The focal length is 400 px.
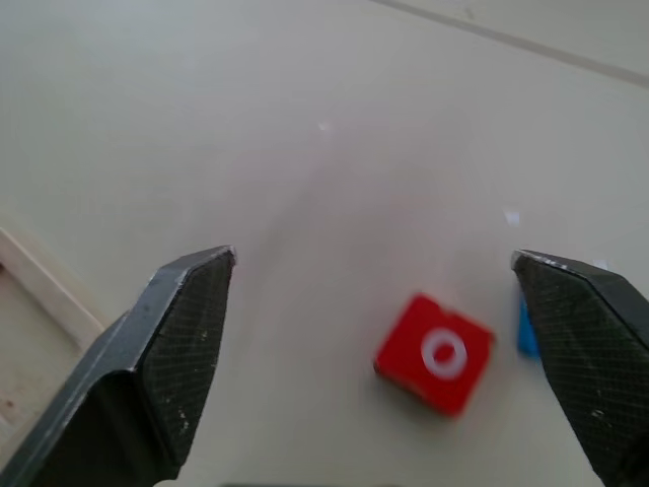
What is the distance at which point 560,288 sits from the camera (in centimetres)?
8.2

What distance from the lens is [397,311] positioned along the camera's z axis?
0.14 metres

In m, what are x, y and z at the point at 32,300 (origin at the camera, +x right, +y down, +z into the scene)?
(-0.113, 0.023, 0.156)

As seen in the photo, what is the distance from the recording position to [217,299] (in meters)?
0.09

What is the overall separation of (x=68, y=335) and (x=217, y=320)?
0.306ft

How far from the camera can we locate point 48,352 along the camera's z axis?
0.14 meters

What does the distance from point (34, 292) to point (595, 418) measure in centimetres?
18.4

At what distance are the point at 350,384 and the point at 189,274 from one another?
0.08 metres

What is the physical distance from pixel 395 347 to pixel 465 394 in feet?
0.08

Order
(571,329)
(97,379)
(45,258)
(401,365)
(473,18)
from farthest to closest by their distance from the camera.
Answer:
(473,18)
(45,258)
(401,365)
(571,329)
(97,379)

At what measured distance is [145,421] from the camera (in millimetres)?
61

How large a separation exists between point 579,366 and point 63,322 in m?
0.17

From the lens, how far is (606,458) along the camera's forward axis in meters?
0.07

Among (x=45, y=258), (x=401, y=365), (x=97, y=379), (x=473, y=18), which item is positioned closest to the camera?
(x=97, y=379)

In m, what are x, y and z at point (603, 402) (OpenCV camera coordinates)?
(0.049, 0.027, 0.068)

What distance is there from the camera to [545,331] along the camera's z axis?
8.7cm

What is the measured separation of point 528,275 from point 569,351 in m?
0.02

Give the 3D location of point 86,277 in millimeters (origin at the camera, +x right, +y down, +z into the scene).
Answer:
(-93, 14, 159)

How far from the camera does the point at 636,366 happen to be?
6.1 centimetres

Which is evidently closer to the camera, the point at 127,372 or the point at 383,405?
the point at 127,372

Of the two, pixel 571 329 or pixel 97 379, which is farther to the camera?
pixel 571 329

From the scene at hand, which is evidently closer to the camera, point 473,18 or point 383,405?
point 383,405

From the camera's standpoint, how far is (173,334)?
6.7cm
